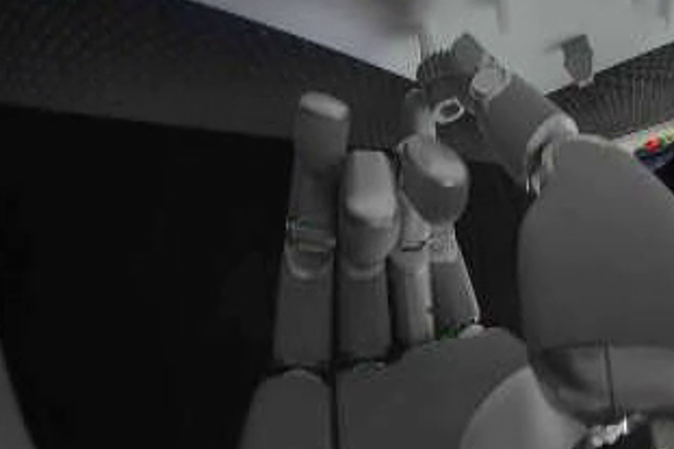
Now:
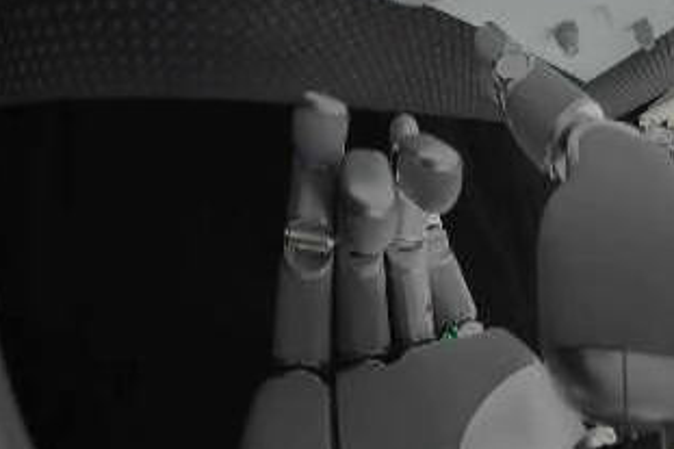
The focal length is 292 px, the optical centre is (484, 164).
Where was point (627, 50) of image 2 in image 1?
[559, 82]
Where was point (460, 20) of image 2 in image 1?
[212, 6]
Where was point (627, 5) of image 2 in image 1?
[548, 4]
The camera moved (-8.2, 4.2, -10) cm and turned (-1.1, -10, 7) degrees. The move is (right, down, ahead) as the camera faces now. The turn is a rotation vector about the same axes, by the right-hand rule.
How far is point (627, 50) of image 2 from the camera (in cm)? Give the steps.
Same point in image 1: (559, 82)
Lens distortion: too large to triangulate
Depth ≈ 33.5 cm
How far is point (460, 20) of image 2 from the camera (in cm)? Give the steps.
Same point in image 1: (212, 6)
Lens distortion: too large to triangulate
Depth ≈ 19.7 cm
